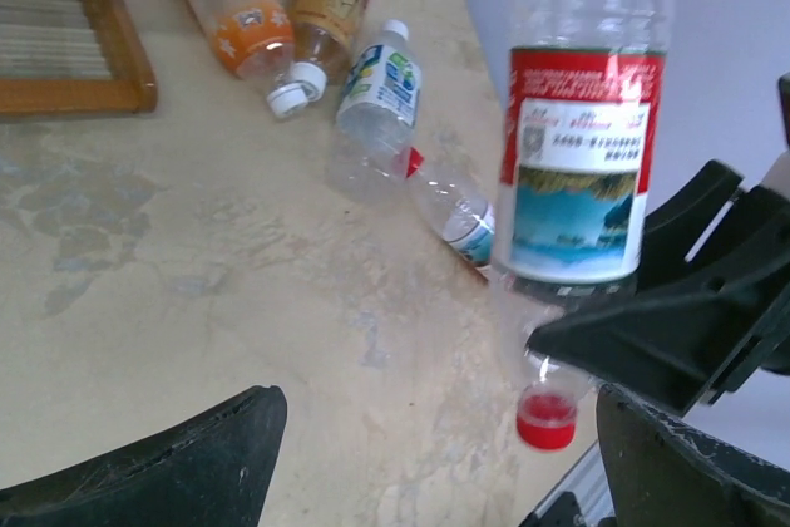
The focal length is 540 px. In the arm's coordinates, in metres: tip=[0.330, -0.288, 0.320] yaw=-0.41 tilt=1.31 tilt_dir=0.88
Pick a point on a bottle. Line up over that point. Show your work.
Bottle: at (245, 25)
Going straight down, the gripper lands at: (114, 452)
Error right in the picture ≈ 0.008 m
Error up in the picture ≈ 0.314 m
Picture right, in the arm's axes = (cos(yaw), sin(yaw)) = (cos(-0.41), sin(-0.41)) = (0.917, -0.399)
Picture up, in the arm's axes = (-sin(yaw), cos(yaw)) = (0.399, 0.917)
Move = error right · picture right + error up · picture up = 0.008 · (0.917, -0.399) + 0.314 · (0.399, 0.917) = (0.133, 0.285) m
Target = tip + move = (0.330, -0.288) + (0.133, 0.285) = (0.463, -0.003) m
Distance to move = √(0.133² + 0.285²) = 0.315 m
Lined up before the move (within 0.02 m)? 0.315 ≥ 0.02, so no
